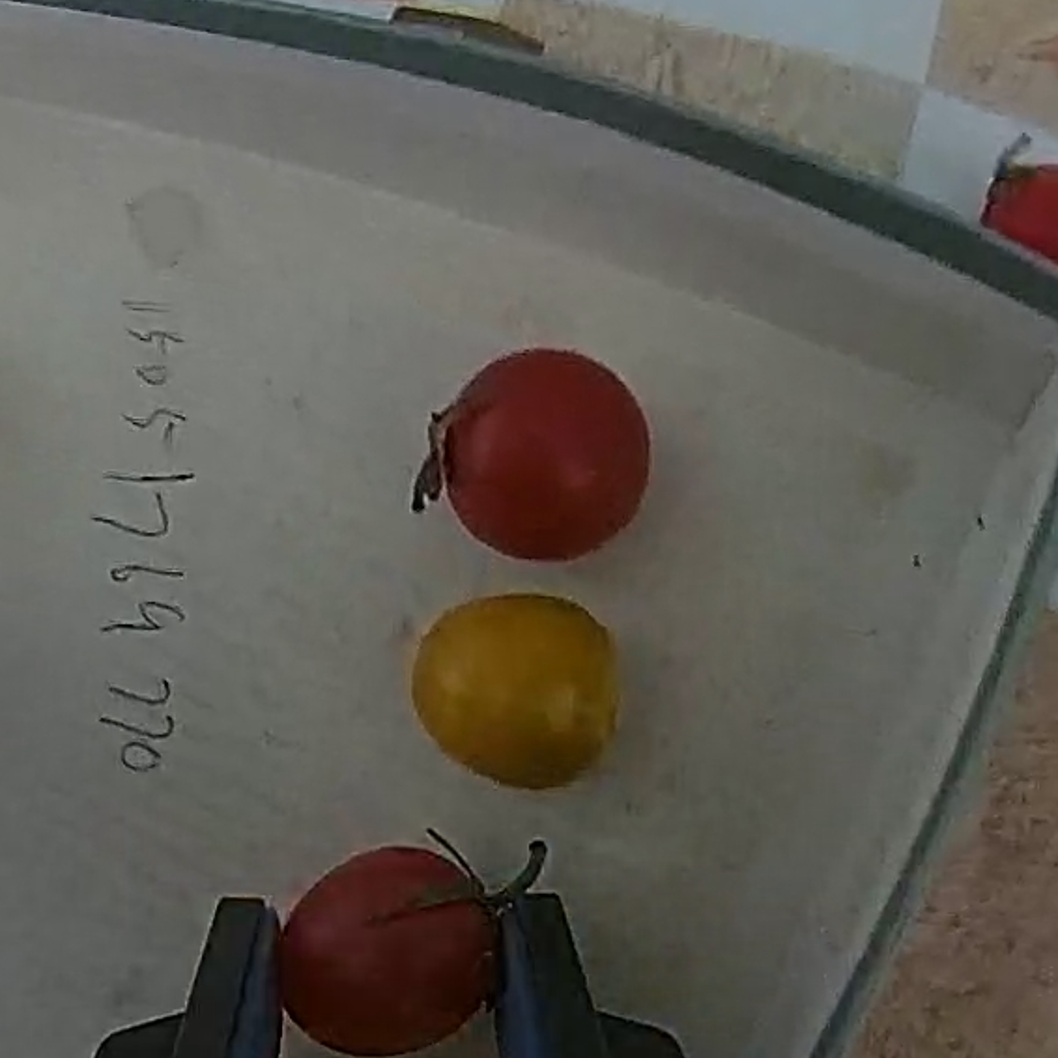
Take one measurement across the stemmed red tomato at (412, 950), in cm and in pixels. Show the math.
Real size ≈ 2.1 cm
Edges: (412, 847), (412, 1051)
Size in the image = 1051 − 847 = 204 px
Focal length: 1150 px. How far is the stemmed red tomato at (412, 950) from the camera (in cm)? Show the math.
Depth = focal length × real size ÷ size in the image = 1150 × 2.1 ÷ 204 = 11.8 cm
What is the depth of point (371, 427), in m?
0.140
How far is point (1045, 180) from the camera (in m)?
0.113
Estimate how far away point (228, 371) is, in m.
0.146
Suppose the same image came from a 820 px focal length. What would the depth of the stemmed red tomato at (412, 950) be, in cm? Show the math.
Depth = focal length × real size ÷ size in the image = 820 × 2.1 ÷ 204 = 8.4 cm
